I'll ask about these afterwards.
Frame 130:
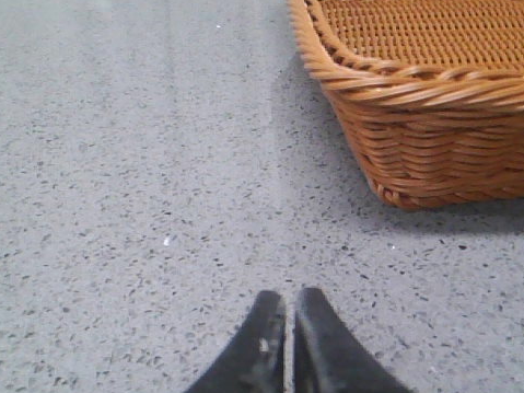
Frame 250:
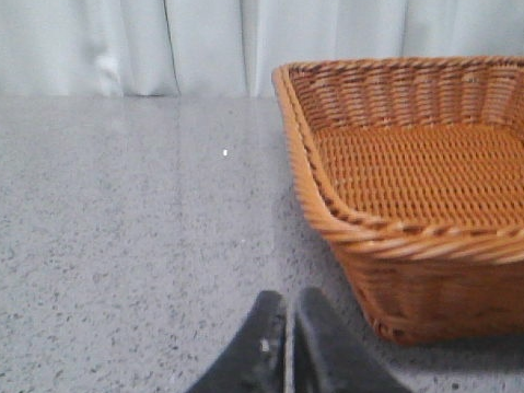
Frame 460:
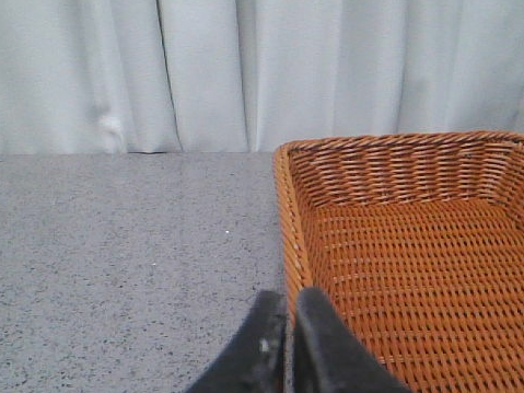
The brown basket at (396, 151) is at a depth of 49.5 centimetres.
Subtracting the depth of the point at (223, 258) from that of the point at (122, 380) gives -11.9 centimetres.
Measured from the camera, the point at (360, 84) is 62.0 centimetres away.
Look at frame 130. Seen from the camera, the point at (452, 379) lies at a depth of 15.6 centimetres.
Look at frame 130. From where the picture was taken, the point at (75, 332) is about 17.6 centimetres away.
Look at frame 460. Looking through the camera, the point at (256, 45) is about 60.5 centimetres away.
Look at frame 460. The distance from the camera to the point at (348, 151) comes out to 49.3 centimetres.
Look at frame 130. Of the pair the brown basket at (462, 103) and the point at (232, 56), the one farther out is the point at (232, 56).
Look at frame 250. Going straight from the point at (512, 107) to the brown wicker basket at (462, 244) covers 34.3 centimetres.
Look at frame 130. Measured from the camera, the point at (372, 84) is 16.8 centimetres away.
